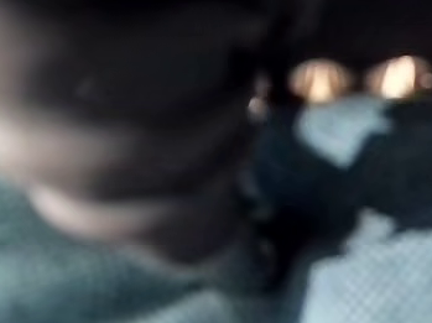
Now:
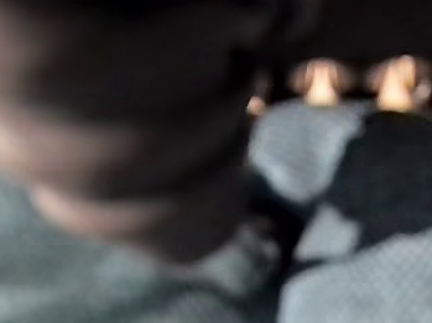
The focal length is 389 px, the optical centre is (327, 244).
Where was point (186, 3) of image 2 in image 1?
on the gripper
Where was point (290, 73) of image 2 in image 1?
on the gripper
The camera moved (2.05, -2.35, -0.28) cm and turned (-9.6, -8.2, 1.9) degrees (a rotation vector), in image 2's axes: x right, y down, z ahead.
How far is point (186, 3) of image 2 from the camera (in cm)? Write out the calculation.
Match in image 1: it moves with the camera, so can't triangulate
Depth by eye ≈ 4.6 cm
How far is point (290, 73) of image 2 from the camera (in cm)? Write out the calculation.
Match in image 1: it moves with the camera, so can't triangulate
Depth by eye ≈ 9.3 cm
